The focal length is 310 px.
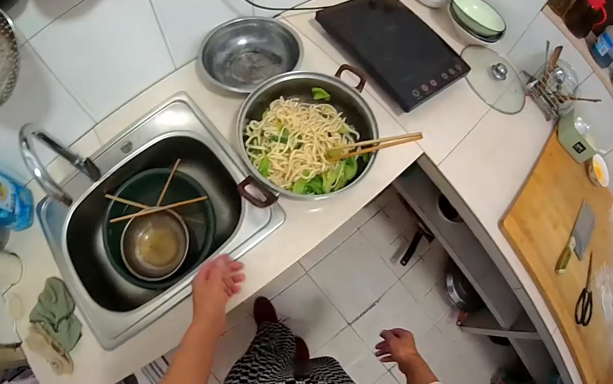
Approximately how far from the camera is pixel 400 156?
70.4 centimetres

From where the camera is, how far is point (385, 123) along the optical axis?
725 mm

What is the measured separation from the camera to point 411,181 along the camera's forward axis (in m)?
1.08

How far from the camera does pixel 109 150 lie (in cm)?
61.2

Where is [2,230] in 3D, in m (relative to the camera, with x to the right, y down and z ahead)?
(-0.703, 0.104, 0.459)

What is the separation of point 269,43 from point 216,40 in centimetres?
12.9

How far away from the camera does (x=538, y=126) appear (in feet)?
2.44

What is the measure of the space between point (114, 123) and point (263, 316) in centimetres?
89.8

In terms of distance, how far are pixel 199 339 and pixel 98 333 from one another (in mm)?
275

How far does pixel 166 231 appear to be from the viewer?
26.35 inches

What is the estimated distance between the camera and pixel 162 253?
2.135 feet

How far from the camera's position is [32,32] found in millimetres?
337

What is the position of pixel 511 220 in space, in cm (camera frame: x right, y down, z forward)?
(51.1, 7.6, 64.8)

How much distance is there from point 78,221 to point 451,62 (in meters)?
1.02

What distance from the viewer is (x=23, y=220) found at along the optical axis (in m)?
0.50

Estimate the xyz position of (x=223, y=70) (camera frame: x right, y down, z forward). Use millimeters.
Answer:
(-200, -298, 702)

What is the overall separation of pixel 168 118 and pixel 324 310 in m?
0.98

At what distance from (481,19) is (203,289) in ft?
3.26
